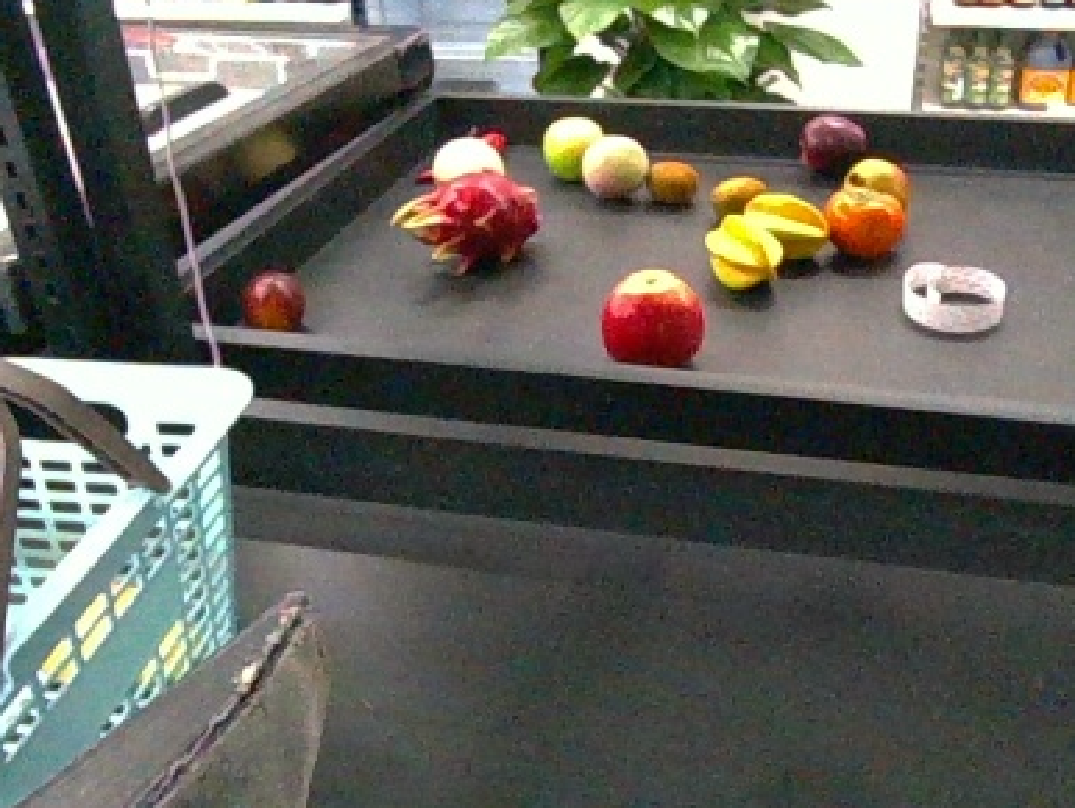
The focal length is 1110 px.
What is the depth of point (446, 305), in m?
1.15
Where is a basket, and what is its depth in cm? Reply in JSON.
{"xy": [96, 645], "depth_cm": 51.5}
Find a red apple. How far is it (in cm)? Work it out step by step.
Position in the image: (653, 319)
Opposite edges: (602, 317), (703, 317)
Apparent size = 703 - 602 = 101 px
Real size: about 9.1 cm
Distance from the camera = focal length * real size / apparent size = 1110 * 9.1 / 101 = 100.0 cm
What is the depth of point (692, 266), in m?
1.23
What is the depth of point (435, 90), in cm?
164.8
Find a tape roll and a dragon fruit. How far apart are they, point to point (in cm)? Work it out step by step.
Tape roll: pixel (956, 302), depth: about 112.9 cm
Dragon fruit: pixel (474, 218), depth: about 118.5 cm
Gap in the image plane: about 50.8 cm
Depth gap = 118.5 - 112.9 = 5.6 cm
Straight-line distance = sqrt(gap in the image plane^2 + depth gap^2) = sqrt(50.8^2 + 5.6^2) = 51.1 cm
